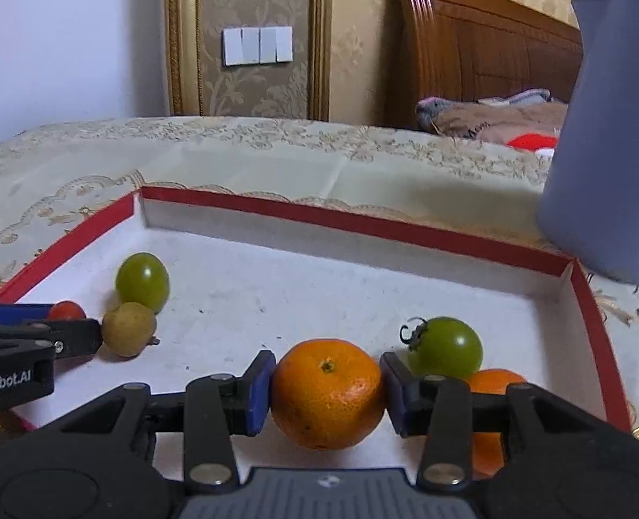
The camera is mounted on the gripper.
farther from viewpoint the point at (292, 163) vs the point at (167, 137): the point at (167, 137)
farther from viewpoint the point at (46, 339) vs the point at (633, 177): the point at (633, 177)
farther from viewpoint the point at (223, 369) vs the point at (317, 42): the point at (317, 42)
